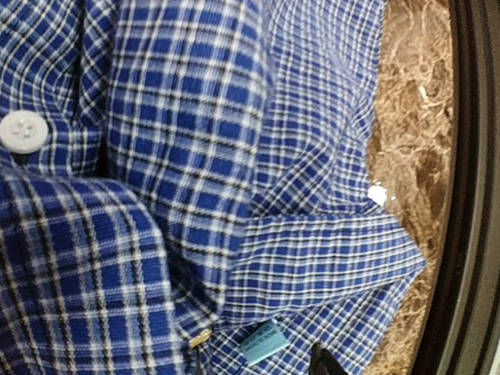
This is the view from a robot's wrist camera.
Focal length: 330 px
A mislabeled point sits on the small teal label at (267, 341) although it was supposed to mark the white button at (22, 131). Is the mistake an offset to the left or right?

right

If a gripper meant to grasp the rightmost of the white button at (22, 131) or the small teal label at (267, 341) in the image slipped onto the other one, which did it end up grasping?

the white button

